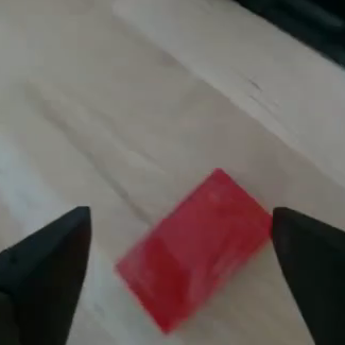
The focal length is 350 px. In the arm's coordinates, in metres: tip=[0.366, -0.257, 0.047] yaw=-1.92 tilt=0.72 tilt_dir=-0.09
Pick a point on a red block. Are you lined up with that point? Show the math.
Red block: pixel (197, 250)
Going straight down, the gripper lands at: (191, 232)
Gap right in the image ≈ 0.002 m
Gap up in the image ≈ -0.007 m
Image right, in the arm's axes = (cos(yaw), sin(yaw)) = (cos(-1.92), sin(-1.92)) = (-0.342, -0.940)
Image up, in the arm's axes = (-sin(yaw), cos(yaw)) = (0.940, -0.342)
Move = gap right · image right + gap up · image up = 0.002 · (-0.342, -0.940) + (-0.007) · (0.940, -0.342) = (-0.007, 0.001) m
New position = tip + move = (0.366, -0.257) + (-0.007, 0.001) = (0.359, -0.256) m
Distance to move = √((-0.007)² + 0.001²) = 0.007 m
Lined up (within 0.02 m)? 0.007 < 0.02, so yes
